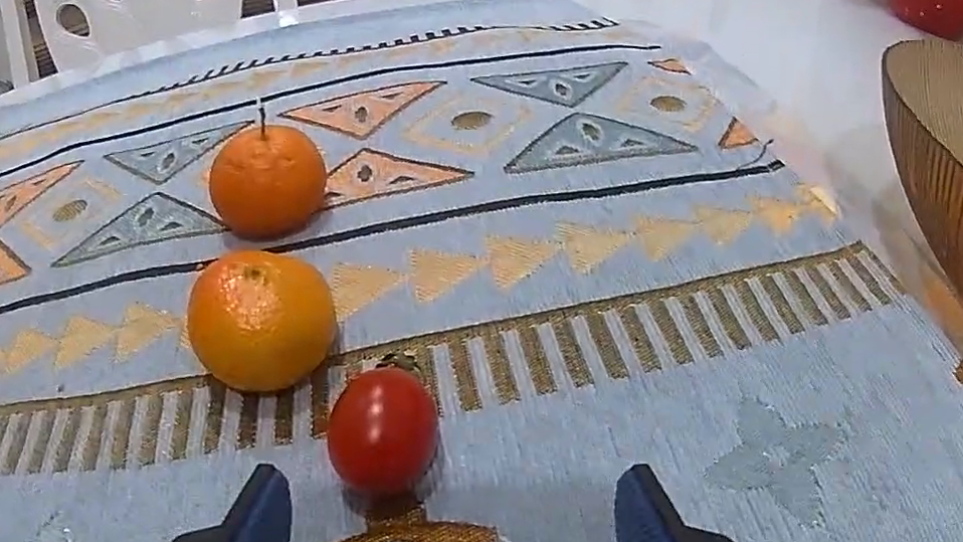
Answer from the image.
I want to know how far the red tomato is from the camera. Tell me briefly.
Somewhere near 14 cm.

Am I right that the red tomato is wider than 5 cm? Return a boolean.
False

